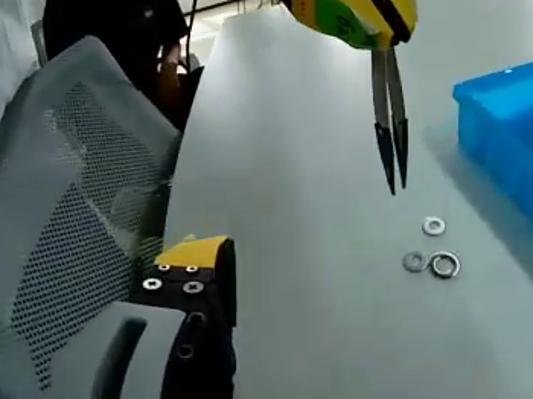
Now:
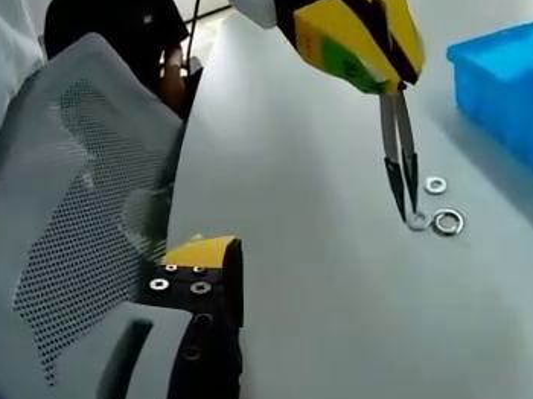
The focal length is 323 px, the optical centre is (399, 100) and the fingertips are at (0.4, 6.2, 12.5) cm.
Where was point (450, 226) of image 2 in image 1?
[446, 269]
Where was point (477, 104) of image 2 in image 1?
[479, 145]
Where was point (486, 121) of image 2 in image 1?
[487, 163]
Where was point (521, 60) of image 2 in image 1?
[525, 99]
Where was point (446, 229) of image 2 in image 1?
[443, 271]
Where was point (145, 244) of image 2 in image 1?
[138, 252]
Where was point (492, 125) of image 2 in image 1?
[493, 168]
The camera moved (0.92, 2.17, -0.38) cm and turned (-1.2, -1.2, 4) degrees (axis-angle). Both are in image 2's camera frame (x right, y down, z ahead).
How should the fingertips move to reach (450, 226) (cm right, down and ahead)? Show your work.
Match in image 1: (446, 269)
Lens distortion: too large to triangulate
Estimated depth ~ 17.9 cm
Right of the camera ~ 3.0 cm
Down from the camera ~ 7.4 cm
Offset = (right, down, depth) - fingertips = (3.0, 7.4, 17.9) - (0.4, 6.2, 12.5) = (2.6, 1.2, 5.4) cm
Between the fingers? no
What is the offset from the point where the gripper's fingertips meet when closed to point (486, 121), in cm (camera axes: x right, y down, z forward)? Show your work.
Match in image 1: (487, 163)
Lens distortion: small
Without the rotation = (487, 163) rotated by (1.2, 1.2, -4) degrees = (498, 150)
Parallax in y = 150 - 121 = 29 px
Pixels from centre = 150 - 100 = 50 px
Depth = (focal length * move down - pixels from centre * move ahead) / parallax = (323 * 2.17 - 50 * (-0.38)) / 29 = (700.91 - (-19)) / 29 = 719.91 / 29 = 24.8 cm
Right of the camera ~ 6.9 cm
Down from the camera ~ 1.6 cm
Offset = (right, down, depth) - fingertips = (6.9, 1.6, 24.8) - (0.4, 6.2, 12.5) = (6.5, -4.6, 12.3) cm
Between the fingers? no
